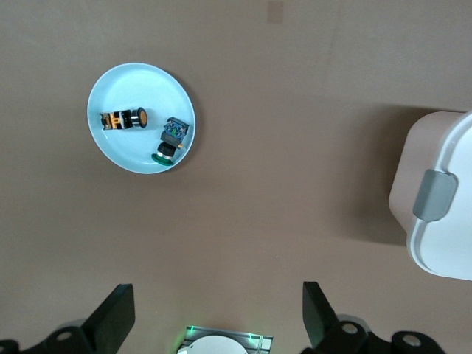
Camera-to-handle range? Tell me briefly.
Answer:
The camera depth at the handle is 361 mm.
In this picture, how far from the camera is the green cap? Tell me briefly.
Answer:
The depth of the green cap is 478 mm.
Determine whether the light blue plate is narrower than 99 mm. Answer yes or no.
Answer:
no
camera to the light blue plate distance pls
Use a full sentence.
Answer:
The range from the camera to the light blue plate is 479 mm.
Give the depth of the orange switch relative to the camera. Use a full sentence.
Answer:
In camera coordinates, the orange switch has a depth of 461 mm.
